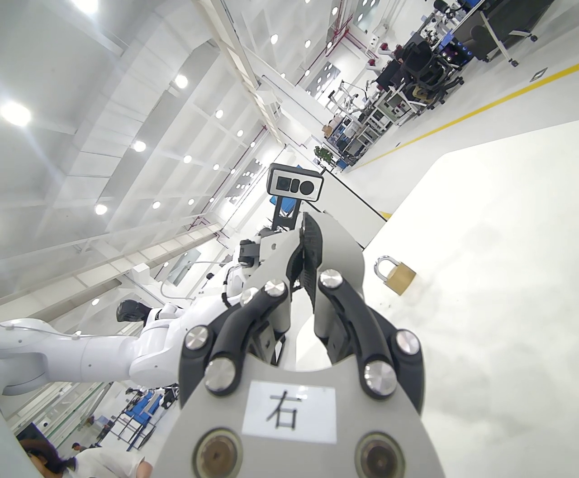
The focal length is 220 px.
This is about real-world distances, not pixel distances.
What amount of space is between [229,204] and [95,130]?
3.885 meters

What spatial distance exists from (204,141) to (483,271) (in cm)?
596.4

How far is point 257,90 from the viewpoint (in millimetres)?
5054

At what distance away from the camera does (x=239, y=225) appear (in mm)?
6429

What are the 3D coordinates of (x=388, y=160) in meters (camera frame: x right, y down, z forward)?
(1.803, -1.191, 3.960)

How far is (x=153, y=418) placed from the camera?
4.087m

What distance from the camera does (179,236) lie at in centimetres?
632.9

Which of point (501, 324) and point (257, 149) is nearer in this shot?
point (501, 324)

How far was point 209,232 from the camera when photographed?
6.651 metres

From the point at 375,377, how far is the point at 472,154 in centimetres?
49.4

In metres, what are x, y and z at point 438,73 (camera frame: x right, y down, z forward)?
(2.403, -2.465, 3.346)

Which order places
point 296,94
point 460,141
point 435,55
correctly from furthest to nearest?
1. point 296,94
2. point 435,55
3. point 460,141

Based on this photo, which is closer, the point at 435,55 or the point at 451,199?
the point at 451,199

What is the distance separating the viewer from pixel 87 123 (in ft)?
9.830

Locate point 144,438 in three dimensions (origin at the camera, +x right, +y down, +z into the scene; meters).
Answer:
(-3.039, 4.427, 3.884)

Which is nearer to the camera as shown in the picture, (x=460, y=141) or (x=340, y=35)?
(x=460, y=141)

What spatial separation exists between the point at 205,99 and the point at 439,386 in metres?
5.605

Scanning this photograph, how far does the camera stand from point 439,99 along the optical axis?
351.4 centimetres

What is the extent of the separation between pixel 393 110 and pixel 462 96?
2.058 metres

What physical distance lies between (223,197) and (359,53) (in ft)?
19.270

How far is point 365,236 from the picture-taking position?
2.360m

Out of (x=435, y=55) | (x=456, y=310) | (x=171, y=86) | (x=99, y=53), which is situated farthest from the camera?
(x=171, y=86)

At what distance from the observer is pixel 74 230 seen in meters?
3.754
